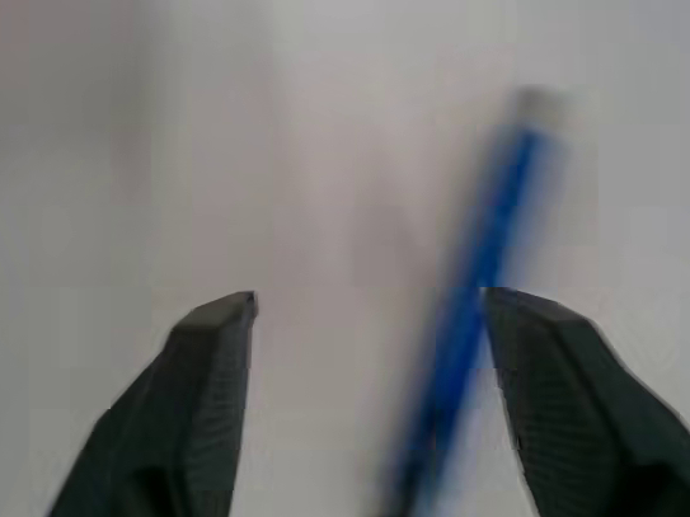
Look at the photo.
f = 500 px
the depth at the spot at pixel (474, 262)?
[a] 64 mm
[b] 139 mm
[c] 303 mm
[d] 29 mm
b
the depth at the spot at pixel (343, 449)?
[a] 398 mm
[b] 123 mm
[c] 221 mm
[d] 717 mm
b
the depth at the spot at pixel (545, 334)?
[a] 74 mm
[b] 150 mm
a
